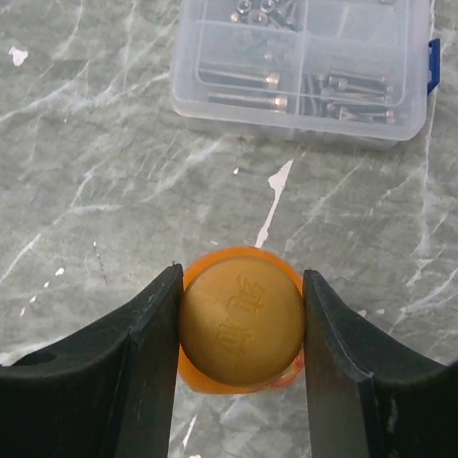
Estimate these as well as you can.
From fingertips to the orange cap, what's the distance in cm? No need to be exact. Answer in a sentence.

It's 2 cm.

